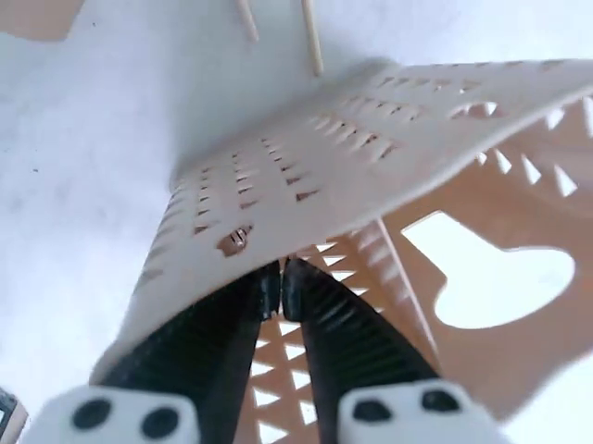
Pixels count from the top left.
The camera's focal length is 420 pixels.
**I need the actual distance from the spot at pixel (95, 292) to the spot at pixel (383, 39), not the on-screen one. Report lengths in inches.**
8.7 inches

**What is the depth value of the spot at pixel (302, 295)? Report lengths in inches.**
4.6 inches

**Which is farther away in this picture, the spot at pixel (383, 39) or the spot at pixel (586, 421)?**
The spot at pixel (586, 421)

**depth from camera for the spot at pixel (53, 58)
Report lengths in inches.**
8.2 inches

